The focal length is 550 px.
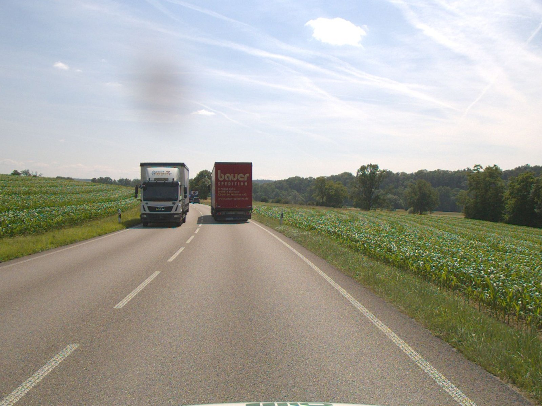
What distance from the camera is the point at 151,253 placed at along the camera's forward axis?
15799 millimetres

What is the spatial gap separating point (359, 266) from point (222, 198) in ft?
82.0

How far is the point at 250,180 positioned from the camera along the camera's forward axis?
3648cm

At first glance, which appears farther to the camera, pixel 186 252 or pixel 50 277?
pixel 186 252

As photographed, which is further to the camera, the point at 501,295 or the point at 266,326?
the point at 501,295

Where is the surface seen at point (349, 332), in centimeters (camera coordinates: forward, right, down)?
(650, 92, 146)

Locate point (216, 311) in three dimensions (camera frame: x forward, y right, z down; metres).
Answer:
(7.63, -0.75, 1.44)

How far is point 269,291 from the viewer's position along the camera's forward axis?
9.33 m

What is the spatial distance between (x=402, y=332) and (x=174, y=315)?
117 inches

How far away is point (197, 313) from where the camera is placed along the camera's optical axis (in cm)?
748

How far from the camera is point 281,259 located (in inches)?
561

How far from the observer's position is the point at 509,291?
12451 mm

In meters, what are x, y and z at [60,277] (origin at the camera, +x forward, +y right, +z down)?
(10.73, -4.16, 1.41)

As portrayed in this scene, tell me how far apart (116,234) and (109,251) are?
8.27 m

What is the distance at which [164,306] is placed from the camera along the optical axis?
25.9ft

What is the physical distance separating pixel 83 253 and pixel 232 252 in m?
4.33

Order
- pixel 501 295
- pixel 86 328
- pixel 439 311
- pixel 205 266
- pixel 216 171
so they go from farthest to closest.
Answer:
1. pixel 216 171
2. pixel 205 266
3. pixel 501 295
4. pixel 439 311
5. pixel 86 328

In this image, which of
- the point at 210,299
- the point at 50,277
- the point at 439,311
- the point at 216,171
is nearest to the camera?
the point at 439,311

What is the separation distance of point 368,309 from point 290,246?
10.5m

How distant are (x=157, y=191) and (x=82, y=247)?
49.8 ft

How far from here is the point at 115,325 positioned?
21.9 ft

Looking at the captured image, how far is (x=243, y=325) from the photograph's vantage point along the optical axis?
6.65m

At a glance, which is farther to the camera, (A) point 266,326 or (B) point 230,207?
(B) point 230,207
